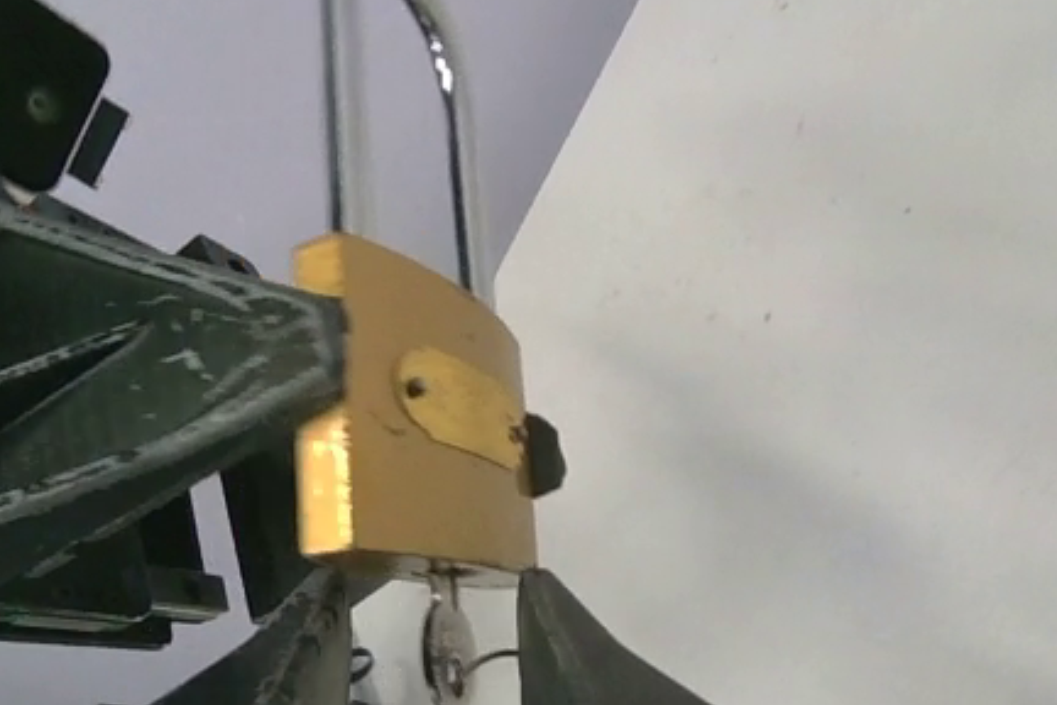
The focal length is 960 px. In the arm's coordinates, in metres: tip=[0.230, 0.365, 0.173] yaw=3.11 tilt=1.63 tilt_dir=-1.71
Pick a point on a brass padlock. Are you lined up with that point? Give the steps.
Brass padlock: pixel (417, 483)
Going straight down, the gripper lands at: (435, 589)
Error right in the image ~ 0.018 m
Error up in the image ~ 0.002 m
Image right, in the arm's axes = (cos(yaw), sin(yaw)) = (cos(3.11), sin(3.11)) = (-1.000, 0.032)
Image up, in the arm's axes = (-sin(yaw), cos(yaw)) = (-0.032, -1.000)
Move = error right * image right + error up * image up = 0.018 * (-1.000, 0.032) + 0.002 * (-0.032, -1.000) = (-0.018, -0.001) m
Target = tip + move = (0.230, 0.365) + (-0.018, -0.001) = (0.212, 0.364) m
Distance to move = sqrt((-0.018)**2 + (-0.001)**2) = 0.018 m
Lined up (within 0.02 m)? 0.018 < 0.02, so yes
